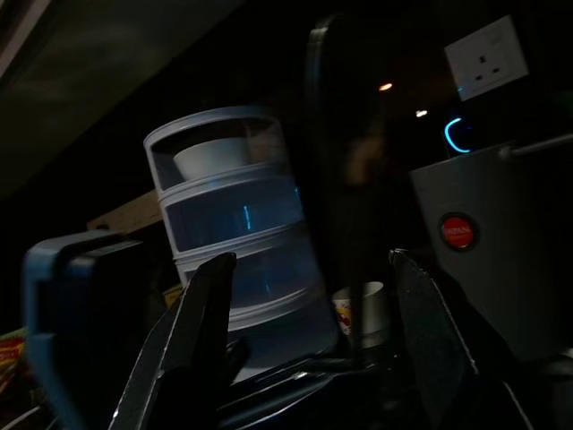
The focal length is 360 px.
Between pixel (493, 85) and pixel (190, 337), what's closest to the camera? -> pixel (190, 337)
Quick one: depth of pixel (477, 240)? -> about 0.408m
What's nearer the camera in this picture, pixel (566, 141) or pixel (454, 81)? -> pixel (566, 141)
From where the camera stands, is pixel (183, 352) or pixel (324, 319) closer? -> pixel (183, 352)
